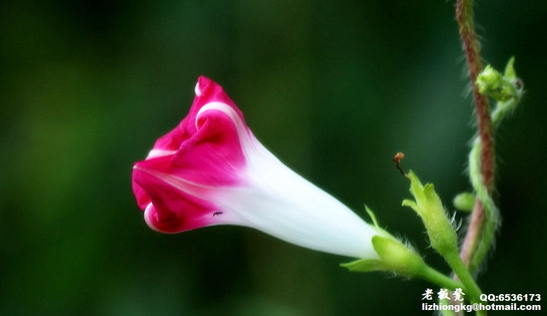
What's the end-to-end length of the white flower tube at (239, 184), in inches? Number only.
Answer:
1.8
What depth would a depth sensor at the camera report for the white flower tube at (239, 184), in inches? Number only.
Answer:
7.6
what depth is the green sepal at (432, 216) at
Answer in inches. Number only.
Answer:
7.3
